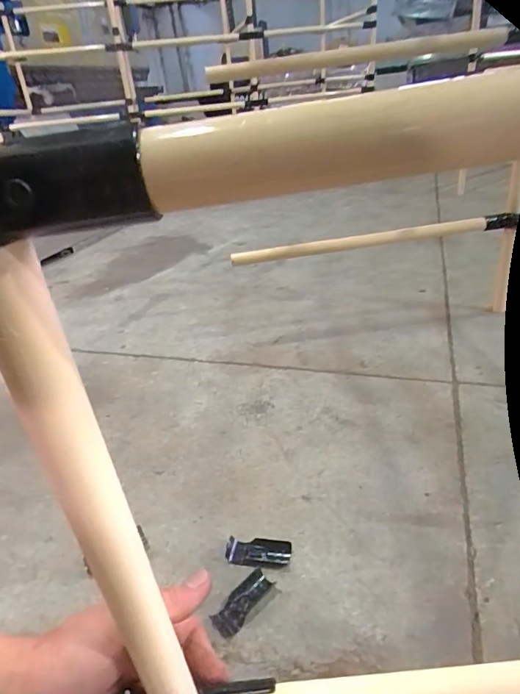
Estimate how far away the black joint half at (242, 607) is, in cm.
52.7
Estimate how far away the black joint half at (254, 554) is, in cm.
57.7
